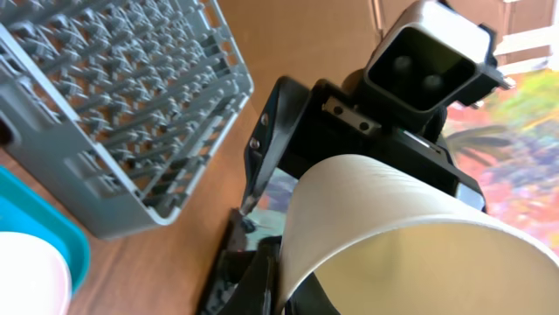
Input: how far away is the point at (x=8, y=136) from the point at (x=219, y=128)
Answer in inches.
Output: 12.7 inches.
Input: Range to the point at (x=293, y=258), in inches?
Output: 2.8 inches.
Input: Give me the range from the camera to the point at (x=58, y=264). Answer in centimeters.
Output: 28.5 centimeters.
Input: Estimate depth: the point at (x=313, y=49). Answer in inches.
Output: 32.5 inches.
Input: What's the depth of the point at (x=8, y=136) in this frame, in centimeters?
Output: 29.7 centimeters.
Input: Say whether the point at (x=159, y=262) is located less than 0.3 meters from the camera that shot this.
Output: No.
